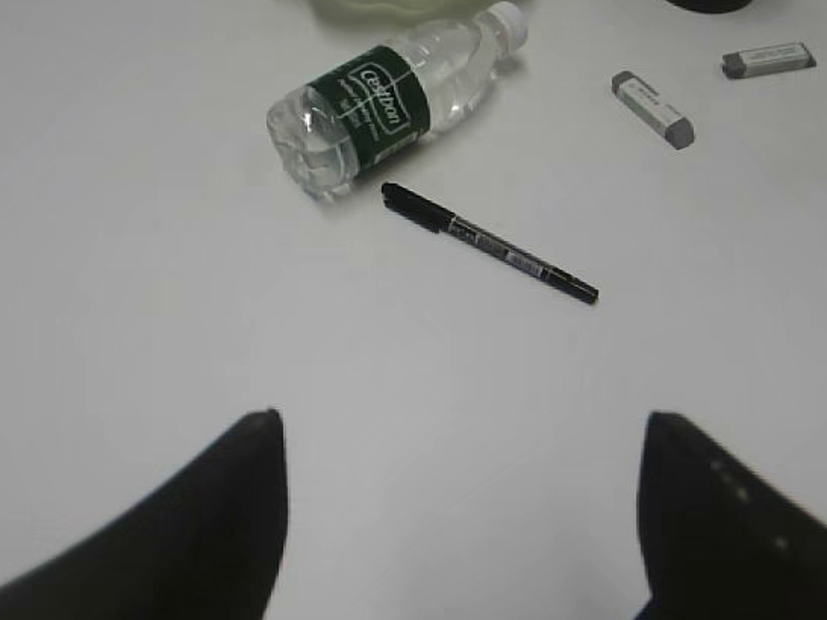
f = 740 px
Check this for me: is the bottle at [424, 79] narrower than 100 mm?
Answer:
Yes.
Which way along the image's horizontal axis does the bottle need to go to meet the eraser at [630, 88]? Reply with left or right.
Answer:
Right.
